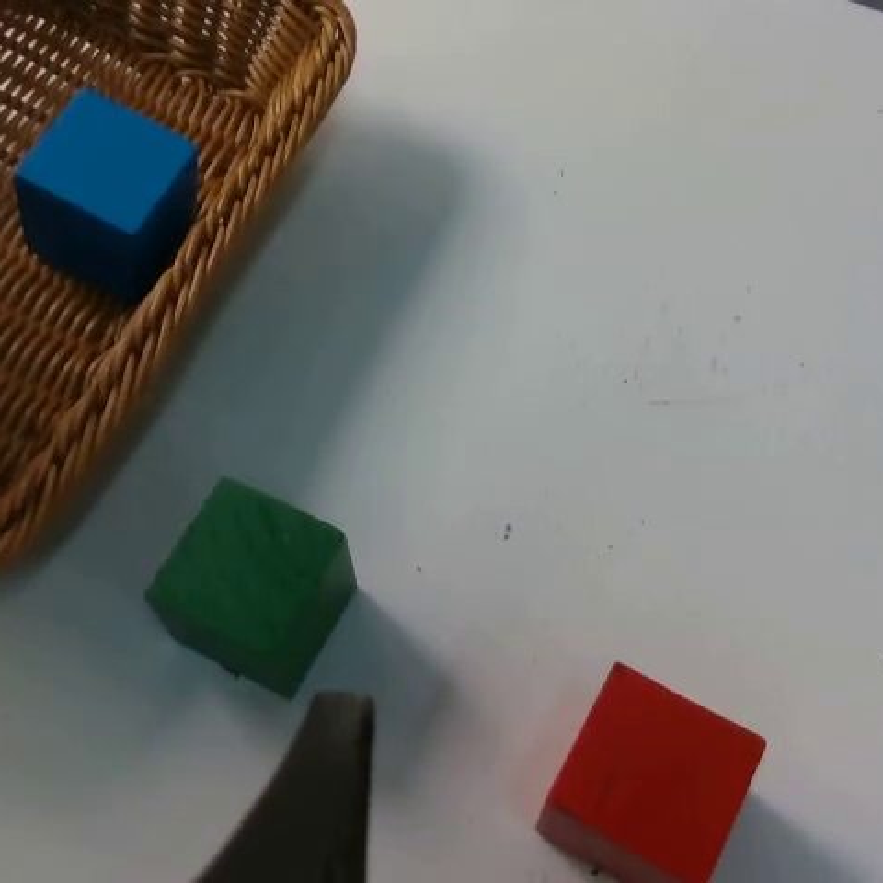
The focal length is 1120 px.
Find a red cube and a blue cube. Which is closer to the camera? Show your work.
Red cube: at (657, 773), depth ≈ 32.7 cm
Blue cube: at (105, 184), depth ≈ 42.5 cm
Compare the depths: 32.7 < 42.5
Answer: red cube
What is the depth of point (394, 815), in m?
0.374
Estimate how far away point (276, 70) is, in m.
0.500
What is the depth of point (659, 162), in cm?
49.6
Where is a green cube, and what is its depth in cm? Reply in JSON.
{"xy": [256, 584], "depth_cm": 36.1}
